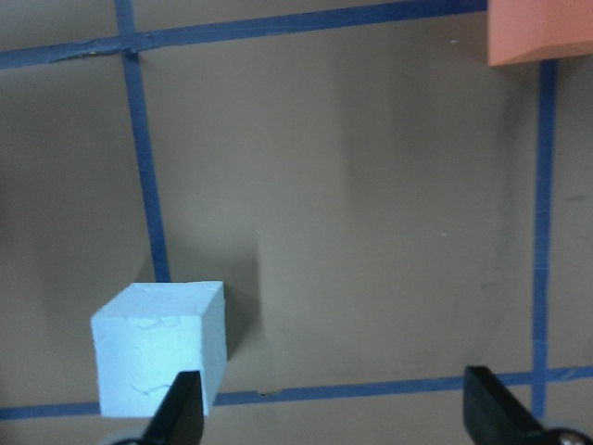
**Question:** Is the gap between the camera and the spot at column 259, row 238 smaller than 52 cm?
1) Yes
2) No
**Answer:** 1

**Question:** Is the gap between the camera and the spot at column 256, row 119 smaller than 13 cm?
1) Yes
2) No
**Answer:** 2

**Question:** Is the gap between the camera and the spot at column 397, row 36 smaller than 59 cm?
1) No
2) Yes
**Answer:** 2

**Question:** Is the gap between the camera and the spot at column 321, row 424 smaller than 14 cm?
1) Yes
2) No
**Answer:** 2

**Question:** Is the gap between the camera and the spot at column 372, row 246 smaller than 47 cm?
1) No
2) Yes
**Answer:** 2

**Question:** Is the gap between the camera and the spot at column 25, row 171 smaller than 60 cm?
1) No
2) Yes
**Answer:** 2

